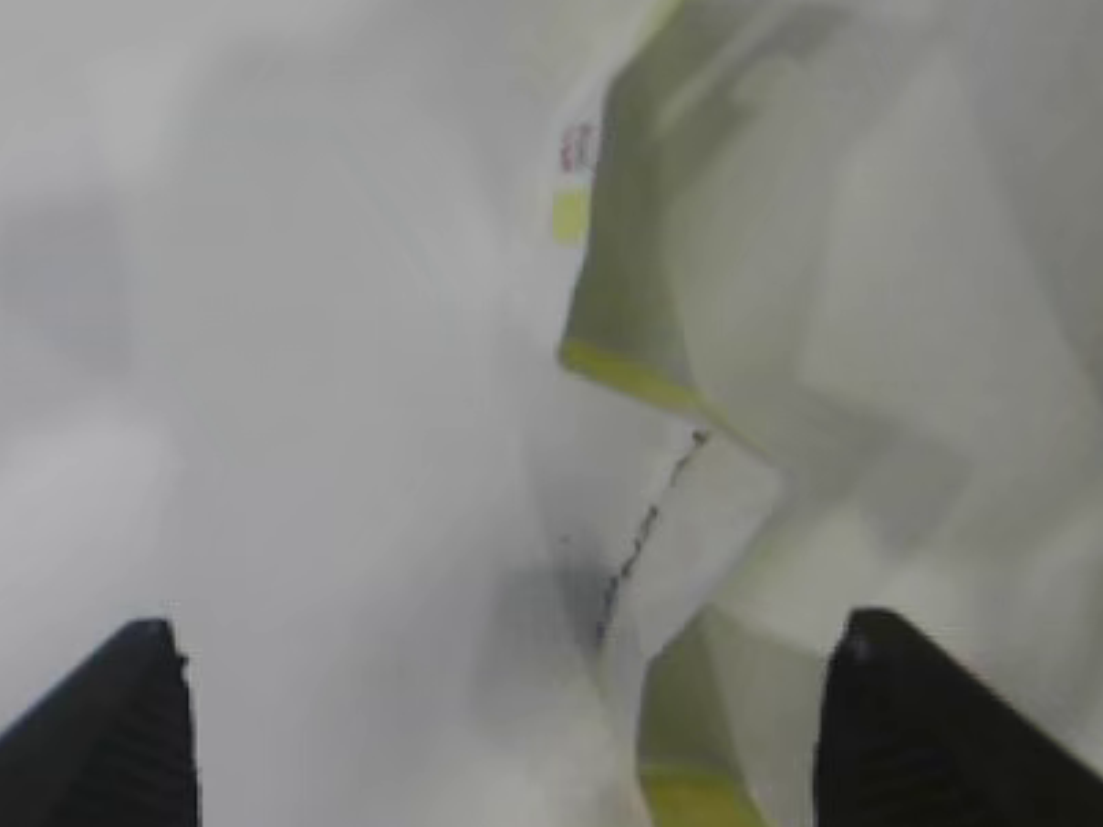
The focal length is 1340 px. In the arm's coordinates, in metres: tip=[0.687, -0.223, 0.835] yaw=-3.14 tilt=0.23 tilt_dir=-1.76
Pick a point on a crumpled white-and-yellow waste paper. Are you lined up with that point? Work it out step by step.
Crumpled white-and-yellow waste paper: pixel (712, 450)
Going straight down, the gripper lands at: (479, 519)
Error right in the image ≈ 0.028 m
Error up in the image ≈ 0.008 m
Image right, in the arm's axes = (cos(yaw), sin(yaw)) = (cos(-3.14), sin(-3.14)) = (-1.000, -0.002)
Image up, in the arm's axes = (-sin(yaw), cos(yaw)) = (0.002, -1.000)
Move = error right * image right + error up * image up = 0.028 * (-1.000, -0.002) + 0.008 * (0.002, -1.000) = (-0.028, -0.008) m
Goal = tip + move = (0.687, -0.223) + (-0.028, -0.008) = (0.659, -0.231) m
Distance to move = sqrt((-0.028)^2 + (-0.008)^2) = 0.029 m
Lined up (within 0.02 m)? 0.029 >= 0.02, so no
